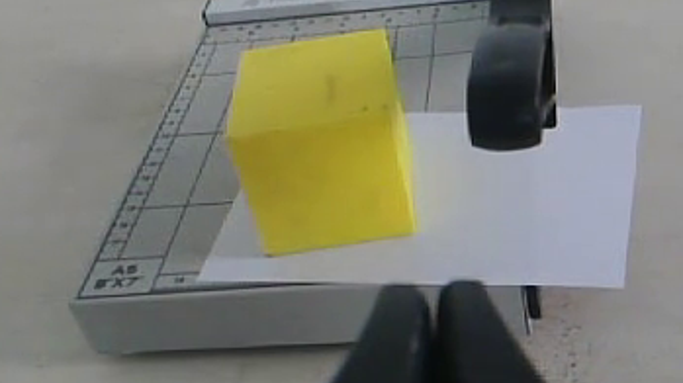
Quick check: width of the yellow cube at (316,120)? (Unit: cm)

6.3 cm

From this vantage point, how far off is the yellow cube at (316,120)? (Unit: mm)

346 mm

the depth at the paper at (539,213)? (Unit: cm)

37.5 cm

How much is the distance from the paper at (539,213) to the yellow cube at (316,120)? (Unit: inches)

3.8 in

